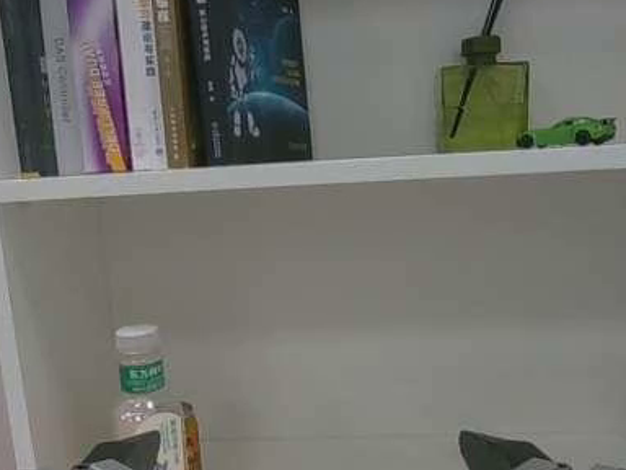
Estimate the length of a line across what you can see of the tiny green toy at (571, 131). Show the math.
Actual size ≈ 7.0 cm
Endpoints: (523, 134), (614, 130)
Apparent size = √((614 - 523)² + (134 - 130)²) = 91 px
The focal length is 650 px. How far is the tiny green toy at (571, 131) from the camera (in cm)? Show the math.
Depth = focal length × actual size / apparent size = 650 × 7.0 / 91 = 50.0 cm
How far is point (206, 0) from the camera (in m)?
0.506
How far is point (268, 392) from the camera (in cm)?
76.3
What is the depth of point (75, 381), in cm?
64.4
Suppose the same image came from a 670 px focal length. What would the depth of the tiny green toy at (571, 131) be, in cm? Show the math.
Depth = focal length × actual size / apparent size = 670 × 7.0 / 91 = 51.5 cm
